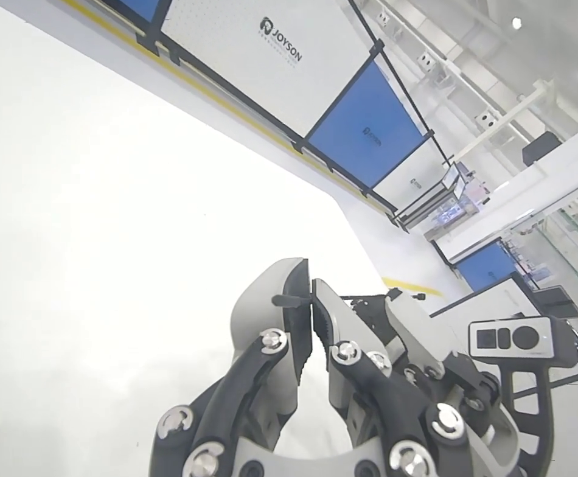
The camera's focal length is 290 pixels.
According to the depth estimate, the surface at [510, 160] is 12.5 feet from the camera.
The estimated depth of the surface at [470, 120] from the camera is 13.5 feet.
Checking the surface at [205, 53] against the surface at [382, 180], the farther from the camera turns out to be the surface at [382, 180].
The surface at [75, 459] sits 0.4 feet from the camera.
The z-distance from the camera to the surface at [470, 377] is 0.5 feet.
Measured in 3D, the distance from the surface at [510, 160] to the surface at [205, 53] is 13.4 feet.
